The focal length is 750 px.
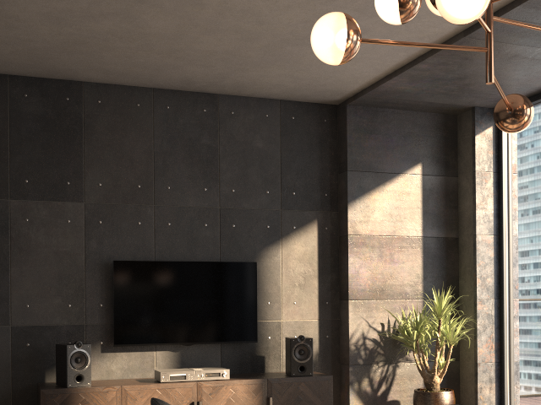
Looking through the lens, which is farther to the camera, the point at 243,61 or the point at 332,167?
the point at 332,167

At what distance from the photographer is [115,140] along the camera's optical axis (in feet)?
21.2

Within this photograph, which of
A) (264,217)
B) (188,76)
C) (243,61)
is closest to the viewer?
(243,61)

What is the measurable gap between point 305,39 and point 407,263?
2.57 m

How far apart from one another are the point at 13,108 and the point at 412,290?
387 centimetres

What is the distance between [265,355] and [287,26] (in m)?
2.94

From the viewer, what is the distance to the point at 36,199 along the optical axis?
619cm

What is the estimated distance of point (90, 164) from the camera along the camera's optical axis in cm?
637

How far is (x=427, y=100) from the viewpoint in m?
6.92

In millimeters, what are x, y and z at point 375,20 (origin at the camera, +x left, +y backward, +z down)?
(-698, -5129, -1194)

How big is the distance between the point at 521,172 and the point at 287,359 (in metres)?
2.74

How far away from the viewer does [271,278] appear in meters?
6.79

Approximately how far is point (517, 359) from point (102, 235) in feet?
12.8

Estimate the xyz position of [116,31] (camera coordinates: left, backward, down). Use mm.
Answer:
(1052, -5314, -1156)

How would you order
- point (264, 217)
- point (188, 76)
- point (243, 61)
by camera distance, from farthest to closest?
1. point (264, 217)
2. point (188, 76)
3. point (243, 61)

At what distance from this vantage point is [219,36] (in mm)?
5419

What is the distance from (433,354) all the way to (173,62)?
11.8ft

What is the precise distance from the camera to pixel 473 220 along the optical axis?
7013mm

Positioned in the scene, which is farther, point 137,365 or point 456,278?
point 456,278

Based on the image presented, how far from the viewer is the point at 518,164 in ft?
22.7

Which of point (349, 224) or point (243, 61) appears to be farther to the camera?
point (349, 224)

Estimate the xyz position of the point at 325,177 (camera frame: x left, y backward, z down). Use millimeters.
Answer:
(-512, -7091, -229)

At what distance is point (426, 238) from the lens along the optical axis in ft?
23.5
